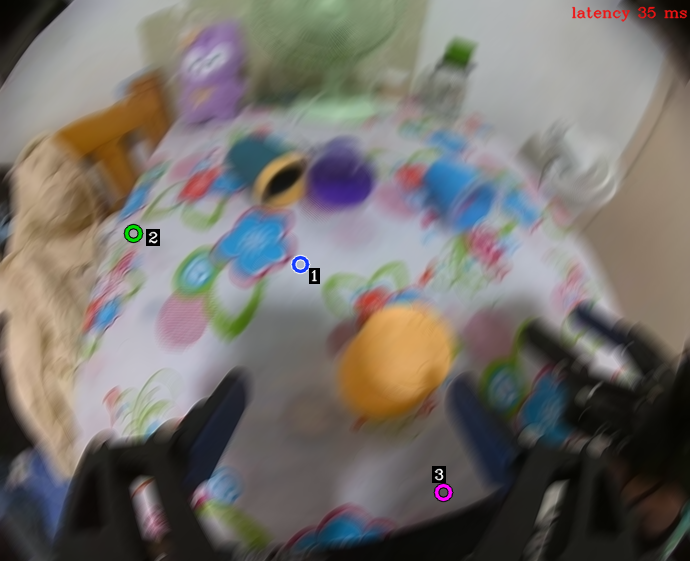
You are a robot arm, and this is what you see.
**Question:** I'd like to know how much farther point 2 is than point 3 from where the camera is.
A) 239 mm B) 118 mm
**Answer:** B)

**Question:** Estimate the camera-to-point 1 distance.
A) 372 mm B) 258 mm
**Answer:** B)

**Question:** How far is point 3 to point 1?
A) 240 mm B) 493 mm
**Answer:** A)

